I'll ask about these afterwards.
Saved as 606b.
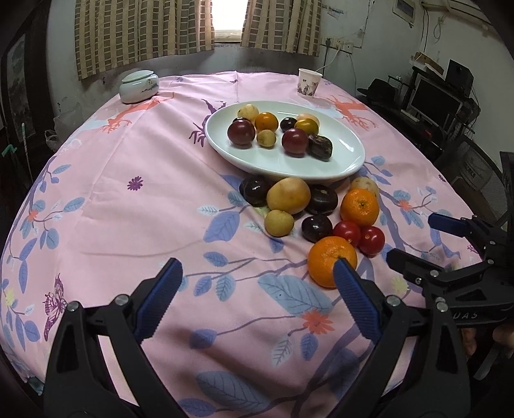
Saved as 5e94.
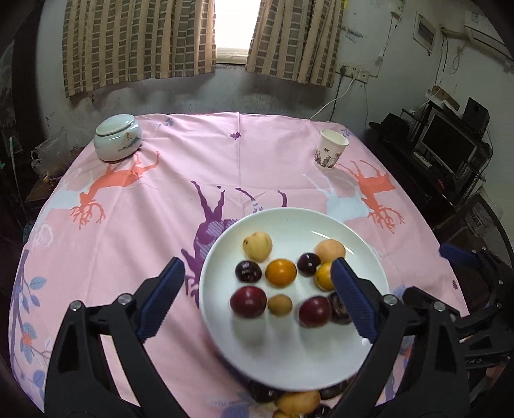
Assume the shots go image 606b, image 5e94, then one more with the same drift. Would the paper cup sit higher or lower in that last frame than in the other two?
lower
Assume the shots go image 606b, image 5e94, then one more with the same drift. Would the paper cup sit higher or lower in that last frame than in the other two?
lower
